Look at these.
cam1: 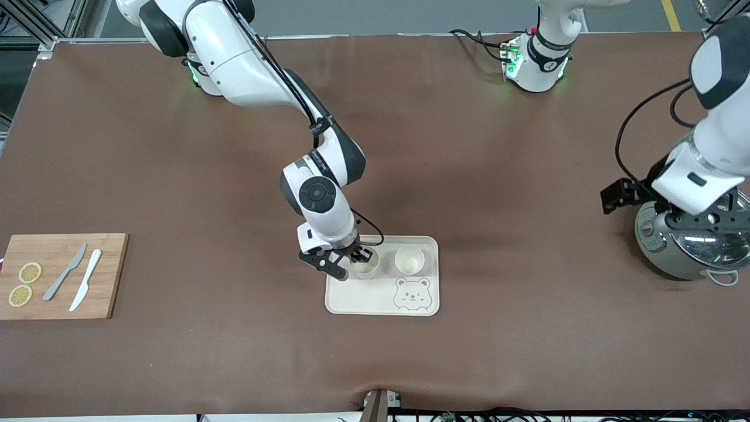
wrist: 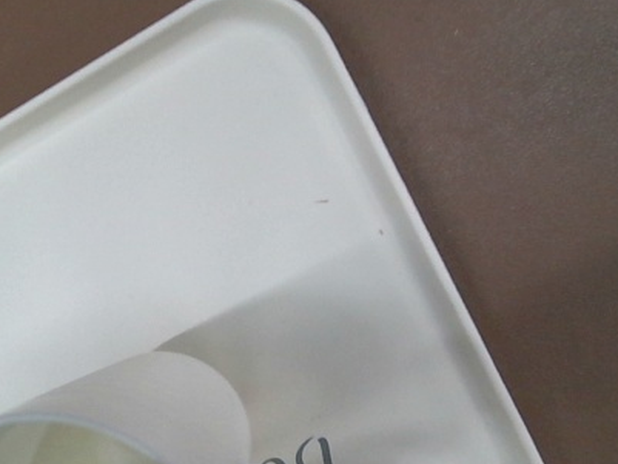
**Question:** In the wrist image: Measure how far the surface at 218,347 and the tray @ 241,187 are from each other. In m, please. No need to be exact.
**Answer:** My estimate is 0.06 m.

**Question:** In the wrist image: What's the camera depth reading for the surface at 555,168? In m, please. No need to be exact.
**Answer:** Close to 0.20 m.

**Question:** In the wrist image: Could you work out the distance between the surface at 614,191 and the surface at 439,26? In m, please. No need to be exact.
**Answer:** ~0.08 m

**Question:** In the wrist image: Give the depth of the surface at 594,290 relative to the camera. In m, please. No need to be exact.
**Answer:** Somewhere near 0.20 m.

